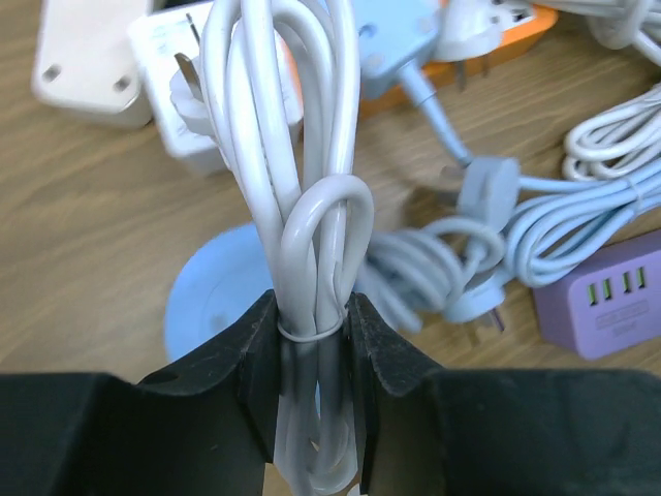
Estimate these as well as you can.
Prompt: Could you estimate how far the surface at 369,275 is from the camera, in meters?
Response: 0.183 meters

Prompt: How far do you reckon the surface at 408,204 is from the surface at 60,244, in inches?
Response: 7.6 inches

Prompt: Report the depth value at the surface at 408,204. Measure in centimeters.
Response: 24.0 centimeters

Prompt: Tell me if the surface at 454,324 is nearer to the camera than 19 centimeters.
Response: no

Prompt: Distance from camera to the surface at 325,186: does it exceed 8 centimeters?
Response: yes

